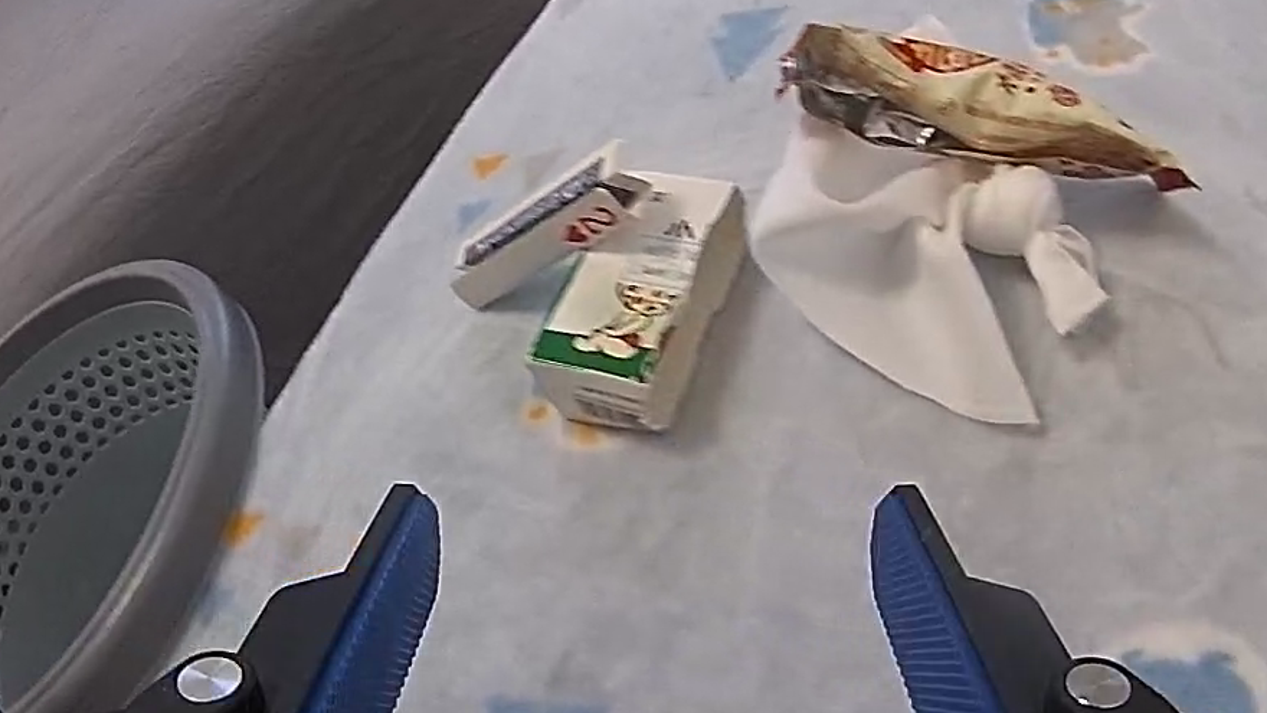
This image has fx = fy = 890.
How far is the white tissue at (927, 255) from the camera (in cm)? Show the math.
Physical size: about 6.7 cm
Endpoints: (867, 365), (979, 164)
Size in pixels = sqrt((979 - 867)^2 + (365 - 164)^2) = 230 px
Depth = focal length * physical size / size in pixels = 890 * 6.7 / 230 = 25.9 cm
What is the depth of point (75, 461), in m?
0.426
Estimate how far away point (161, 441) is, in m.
0.447
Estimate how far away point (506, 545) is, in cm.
24.1
